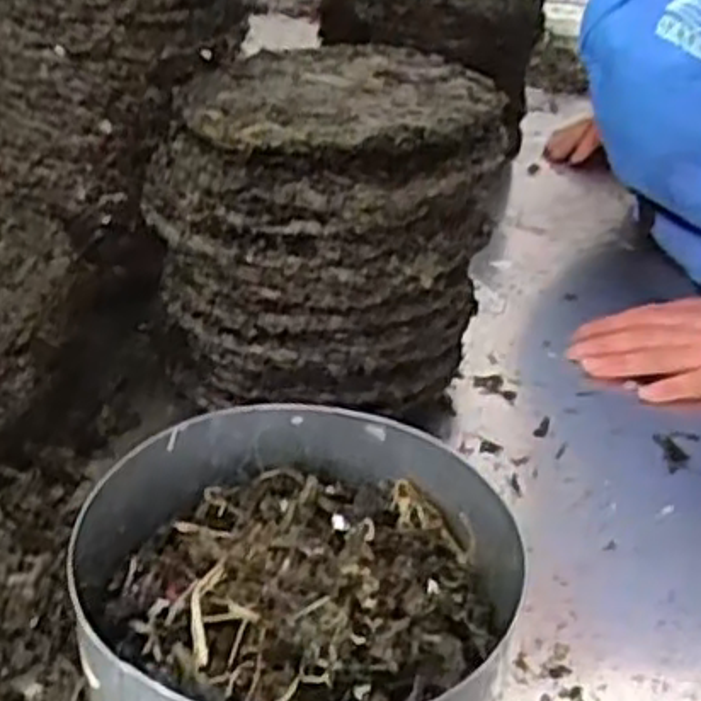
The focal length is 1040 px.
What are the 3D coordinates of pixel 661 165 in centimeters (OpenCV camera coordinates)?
(25.9, -15.4, 88.0)

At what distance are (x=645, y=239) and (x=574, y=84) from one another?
1.801 ft

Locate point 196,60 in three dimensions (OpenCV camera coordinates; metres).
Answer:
(-0.104, -0.195, 0.697)

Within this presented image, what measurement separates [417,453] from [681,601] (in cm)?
17.6

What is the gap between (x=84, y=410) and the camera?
663 millimetres

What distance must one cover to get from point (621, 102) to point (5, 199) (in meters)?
0.525

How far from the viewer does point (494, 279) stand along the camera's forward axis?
2.934 ft

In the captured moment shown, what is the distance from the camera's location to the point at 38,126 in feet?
2.272

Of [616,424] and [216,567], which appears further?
[616,424]

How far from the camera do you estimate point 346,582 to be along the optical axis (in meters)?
0.491

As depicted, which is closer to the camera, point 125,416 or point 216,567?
point 216,567

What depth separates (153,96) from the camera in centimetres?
70.5

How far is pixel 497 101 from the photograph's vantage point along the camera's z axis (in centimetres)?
68.7

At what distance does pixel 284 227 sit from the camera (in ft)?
1.915

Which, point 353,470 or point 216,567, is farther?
point 353,470

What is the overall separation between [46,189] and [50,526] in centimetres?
27.5

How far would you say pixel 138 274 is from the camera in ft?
2.565

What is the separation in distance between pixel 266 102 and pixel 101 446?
0.237 m

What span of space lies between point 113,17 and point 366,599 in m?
0.402

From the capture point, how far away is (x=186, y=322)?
2.160ft

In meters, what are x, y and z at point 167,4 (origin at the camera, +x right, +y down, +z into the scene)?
(-0.119, -0.225, 0.673)

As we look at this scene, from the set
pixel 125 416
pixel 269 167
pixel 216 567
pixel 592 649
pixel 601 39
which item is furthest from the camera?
pixel 601 39

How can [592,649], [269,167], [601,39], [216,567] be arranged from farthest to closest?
[601,39] → [269,167] → [592,649] → [216,567]
